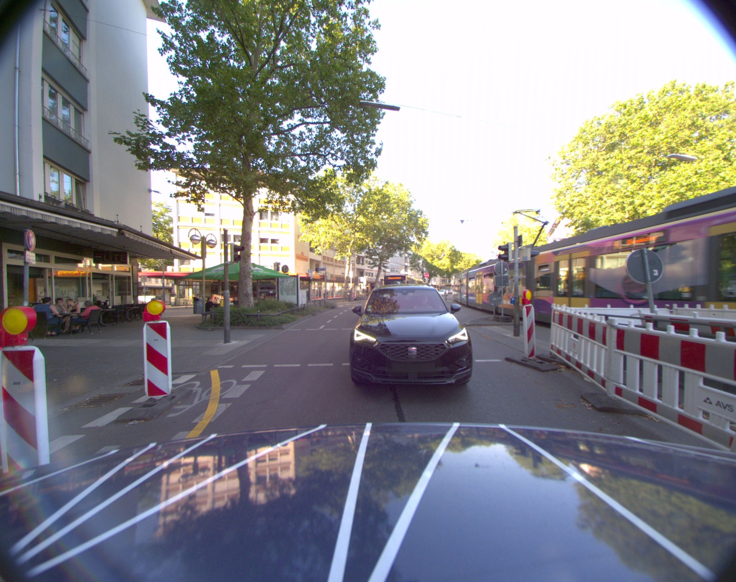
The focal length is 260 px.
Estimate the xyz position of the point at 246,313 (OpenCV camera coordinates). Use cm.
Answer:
(-502, 80, 1058)

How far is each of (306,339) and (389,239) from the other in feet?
141

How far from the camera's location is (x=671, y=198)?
78.7ft

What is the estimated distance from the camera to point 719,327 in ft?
14.0

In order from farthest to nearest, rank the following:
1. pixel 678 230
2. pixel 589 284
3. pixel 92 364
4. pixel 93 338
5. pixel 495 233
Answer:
pixel 495 233 → pixel 93 338 → pixel 589 284 → pixel 92 364 → pixel 678 230

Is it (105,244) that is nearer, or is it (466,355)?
(466,355)

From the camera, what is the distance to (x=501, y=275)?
11.0 m

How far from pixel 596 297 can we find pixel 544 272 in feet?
8.38

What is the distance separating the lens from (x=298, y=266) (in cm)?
3330

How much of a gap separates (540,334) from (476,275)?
560 inches

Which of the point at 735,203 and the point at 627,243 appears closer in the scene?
the point at 735,203

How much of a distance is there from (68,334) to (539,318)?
13.8 meters

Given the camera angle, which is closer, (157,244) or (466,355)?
(466,355)

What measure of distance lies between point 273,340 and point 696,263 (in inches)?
435

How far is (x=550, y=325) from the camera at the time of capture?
4.70 metres

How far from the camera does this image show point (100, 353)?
6.99 metres

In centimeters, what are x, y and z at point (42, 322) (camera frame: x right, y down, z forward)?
(-1012, 88, 799)

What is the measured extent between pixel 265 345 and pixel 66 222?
20.6ft

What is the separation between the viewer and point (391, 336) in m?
3.65

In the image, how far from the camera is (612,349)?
3104 millimetres

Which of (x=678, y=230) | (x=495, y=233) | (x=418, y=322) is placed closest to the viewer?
(x=418, y=322)

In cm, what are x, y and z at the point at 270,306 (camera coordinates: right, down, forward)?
(-469, 58, 1222)

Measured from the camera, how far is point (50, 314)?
8.13 meters
